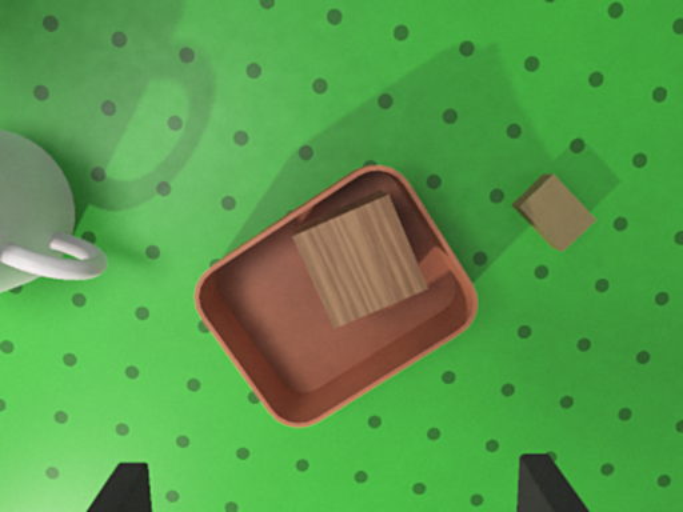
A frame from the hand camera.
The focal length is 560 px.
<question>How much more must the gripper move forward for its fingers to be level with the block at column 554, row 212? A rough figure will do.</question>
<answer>8 inches</answer>
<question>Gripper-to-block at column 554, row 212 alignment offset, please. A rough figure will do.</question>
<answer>Right by 5 inches and up by 1 inch</answer>
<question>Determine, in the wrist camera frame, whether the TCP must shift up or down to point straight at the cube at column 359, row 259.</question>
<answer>Up</answer>
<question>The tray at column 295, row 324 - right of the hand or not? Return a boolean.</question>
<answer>False</answer>
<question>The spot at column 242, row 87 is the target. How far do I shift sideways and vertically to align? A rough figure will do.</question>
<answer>Left by 2 inches and up by 4 inches</answer>
